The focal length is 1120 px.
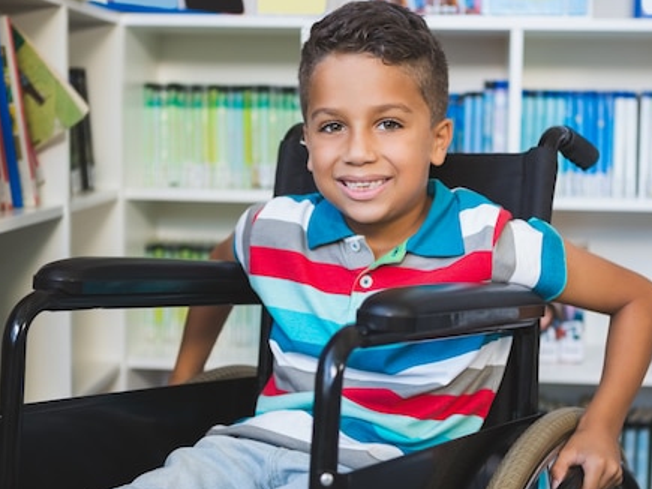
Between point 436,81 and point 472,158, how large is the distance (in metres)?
0.21

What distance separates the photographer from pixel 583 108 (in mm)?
2572

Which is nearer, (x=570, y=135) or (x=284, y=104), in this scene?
(x=570, y=135)

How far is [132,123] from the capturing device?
2.67 metres

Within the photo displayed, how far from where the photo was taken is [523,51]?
109 inches

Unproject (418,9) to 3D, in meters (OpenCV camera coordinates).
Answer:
(0.21, -0.53, 2.53)

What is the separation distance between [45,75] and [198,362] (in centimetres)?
77

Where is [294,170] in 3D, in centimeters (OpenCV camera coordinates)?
(-5, -11, 167)

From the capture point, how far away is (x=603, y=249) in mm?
2785

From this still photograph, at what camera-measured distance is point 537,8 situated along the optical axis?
2470mm

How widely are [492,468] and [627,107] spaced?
4.95ft

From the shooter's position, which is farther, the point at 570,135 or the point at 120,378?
the point at 120,378

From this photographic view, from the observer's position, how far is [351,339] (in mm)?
1008

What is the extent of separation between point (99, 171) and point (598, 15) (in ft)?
4.10

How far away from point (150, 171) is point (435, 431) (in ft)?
4.98

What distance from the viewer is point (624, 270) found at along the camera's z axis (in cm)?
143

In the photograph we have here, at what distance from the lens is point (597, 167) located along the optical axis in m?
2.57

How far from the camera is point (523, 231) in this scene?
142 centimetres

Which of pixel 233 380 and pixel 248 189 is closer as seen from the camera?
pixel 233 380

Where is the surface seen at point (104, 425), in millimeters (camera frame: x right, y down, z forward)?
(-264, 215, 1333)

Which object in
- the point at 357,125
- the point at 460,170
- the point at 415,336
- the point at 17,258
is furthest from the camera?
the point at 17,258

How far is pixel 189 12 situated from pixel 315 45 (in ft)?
4.18

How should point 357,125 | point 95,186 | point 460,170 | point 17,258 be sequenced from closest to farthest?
1. point 357,125
2. point 460,170
3. point 17,258
4. point 95,186
